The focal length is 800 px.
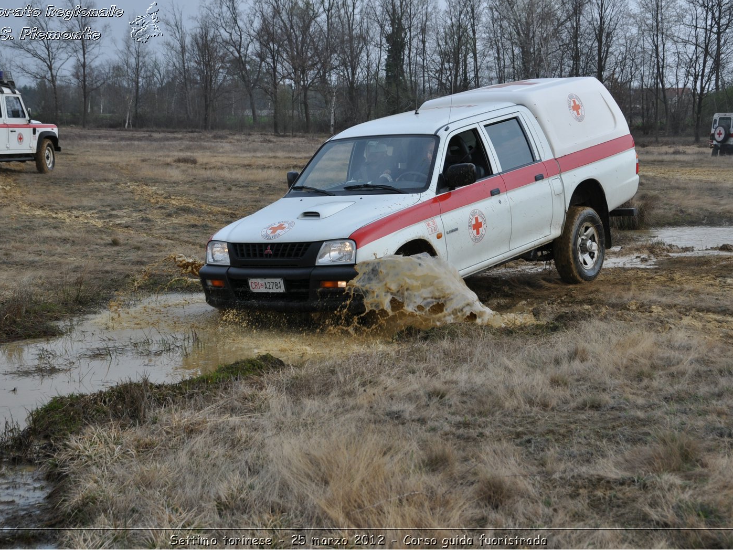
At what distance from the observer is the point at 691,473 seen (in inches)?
133

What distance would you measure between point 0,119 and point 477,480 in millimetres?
22136

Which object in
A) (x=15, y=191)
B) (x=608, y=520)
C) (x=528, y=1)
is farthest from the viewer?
(x=528, y=1)

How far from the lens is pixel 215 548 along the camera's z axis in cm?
305

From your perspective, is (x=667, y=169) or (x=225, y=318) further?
(x=667, y=169)

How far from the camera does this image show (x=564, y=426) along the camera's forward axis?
163 inches

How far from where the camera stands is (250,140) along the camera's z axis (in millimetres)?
55323

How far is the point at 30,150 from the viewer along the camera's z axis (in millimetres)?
23714

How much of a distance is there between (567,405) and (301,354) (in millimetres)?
2518

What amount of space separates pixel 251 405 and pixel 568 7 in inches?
2333

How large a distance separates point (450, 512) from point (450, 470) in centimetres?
41

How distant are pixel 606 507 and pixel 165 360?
416 cm

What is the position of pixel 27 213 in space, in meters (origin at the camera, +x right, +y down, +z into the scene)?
(-6.85, -1.25, 16.06)

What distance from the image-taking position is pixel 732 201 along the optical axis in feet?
54.5

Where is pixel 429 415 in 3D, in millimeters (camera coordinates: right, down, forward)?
(348, 770, 4383)

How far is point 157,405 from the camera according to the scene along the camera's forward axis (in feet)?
15.9

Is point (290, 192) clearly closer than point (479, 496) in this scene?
No

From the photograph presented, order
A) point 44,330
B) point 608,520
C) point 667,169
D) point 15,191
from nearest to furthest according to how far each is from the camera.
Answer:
1. point 608,520
2. point 44,330
3. point 15,191
4. point 667,169

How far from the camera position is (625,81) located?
65.3 metres

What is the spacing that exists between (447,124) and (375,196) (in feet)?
3.72

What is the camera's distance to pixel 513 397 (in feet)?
15.0

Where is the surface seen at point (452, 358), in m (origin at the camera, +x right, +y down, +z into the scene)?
(0.60, 0.59, 5.59)

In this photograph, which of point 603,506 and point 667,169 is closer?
point 603,506
